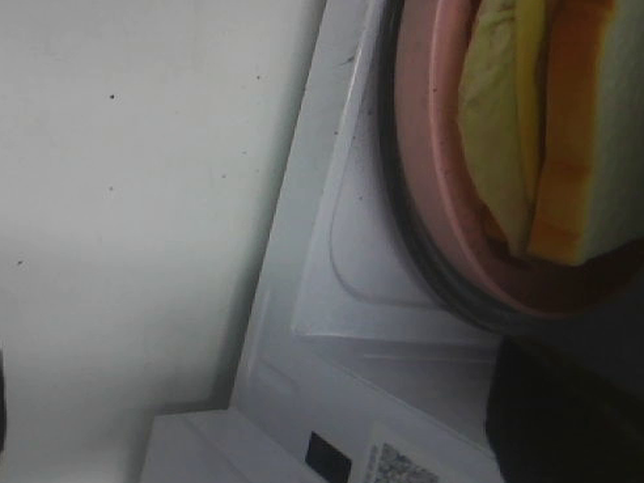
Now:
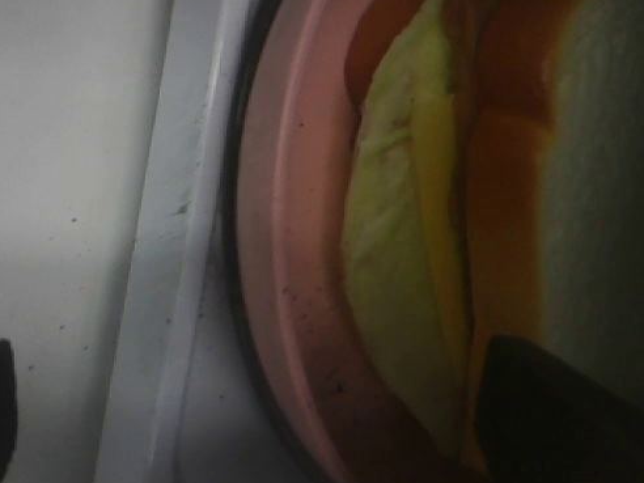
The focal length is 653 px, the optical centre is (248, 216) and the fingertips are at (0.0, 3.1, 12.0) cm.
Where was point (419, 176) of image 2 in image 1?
[517, 44]
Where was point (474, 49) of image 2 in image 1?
out of view
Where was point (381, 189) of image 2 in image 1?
[490, 51]
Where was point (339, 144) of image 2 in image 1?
[460, 21]
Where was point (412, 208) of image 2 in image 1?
[510, 67]
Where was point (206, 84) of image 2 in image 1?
out of view
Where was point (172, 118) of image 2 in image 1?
out of view
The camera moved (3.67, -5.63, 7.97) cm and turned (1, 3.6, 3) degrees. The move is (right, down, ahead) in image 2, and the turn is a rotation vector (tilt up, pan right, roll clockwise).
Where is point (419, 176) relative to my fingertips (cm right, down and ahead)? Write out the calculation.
Same point in image 1: (517, 44)
Lens distortion: small
Corrected for the turn = (517, 44) rotated by (-1, -3.6, -3) degrees = (460, 48)
Disparity in y = 48 - 176 = -128 px
Pixels from centre = 48 - 216 = -168 px
Depth = (focal length × move down - pixels from centre × move ahead) / disparity = (653 × (-5.63) - (-168) × 7.97) / (-128) = (-3676.39 - (-1338.96)) / (-128) = -2337.43 / (-128) = 18.3 cm
Right of the camera = (x - centre x) × depth / focal length = (419 - 248) × 18.3 / 653 = 4.8 cm
Down from the camera = (y - centre y) × depth / focal length = (176 - 216) × 18.3 / 653 = -1.1 cm
From the fingertips = (right, down, depth) - fingertips = (4.8, -1.1, 18.3) - (0.0, 3.1, 12.0) = (4.8, -4.2, 6.3) cm
Would closing now pinch that exact spot? no
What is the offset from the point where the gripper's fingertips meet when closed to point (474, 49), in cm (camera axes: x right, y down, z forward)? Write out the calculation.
Same point in image 1: out of view, so can't triangulate
Depth by eye ≈ 18.7 cm
Right of the camera = (x - centre x) × depth / focal length = (474 - 248) × 18.7 / 653 = 6.5 cm
Down from the camera = (y - centre y) × depth / focal length = (49 - 216) × 18.7 / 653 = -4.8 cm
From the fingertips = (right, down, depth) - fingertips = (6.5, -4.8, 18.7) - (0.0, 3.1, 12.0) = (6.5, -7.9, 6.7) cm
Would closing now pinch that exact spot? no
